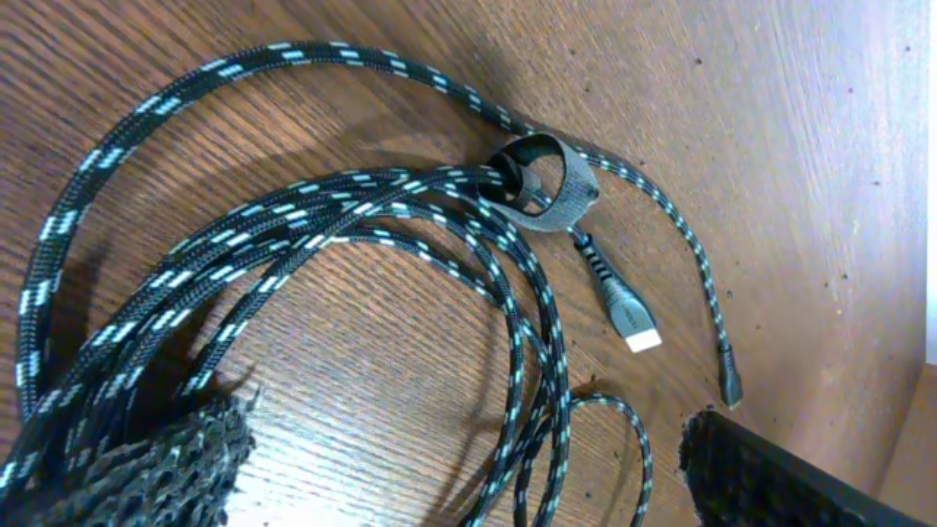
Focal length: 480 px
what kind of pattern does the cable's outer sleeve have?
it's a dark braid with short, pale dashes repeating along it.

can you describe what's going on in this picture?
a long braided cable lies loosely coiled on a brown wooden surface, with a dark strap looped around part of it. its connector ends stick out to the right, and dark gripper parts show at the bottom edge.

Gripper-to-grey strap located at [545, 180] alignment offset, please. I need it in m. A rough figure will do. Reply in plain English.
The alignment correction needed for the grey strap located at [545, 180] in the gripper's frame is 0.02 meters right and 0.03 meters up.

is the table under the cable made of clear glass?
no, it looks like brown wood

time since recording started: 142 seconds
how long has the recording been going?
it's been going for 142 seconds.

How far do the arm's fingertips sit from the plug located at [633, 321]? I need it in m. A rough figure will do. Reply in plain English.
The plug located at [633, 321] is located 0.10 meters from the end effector's fingertips.

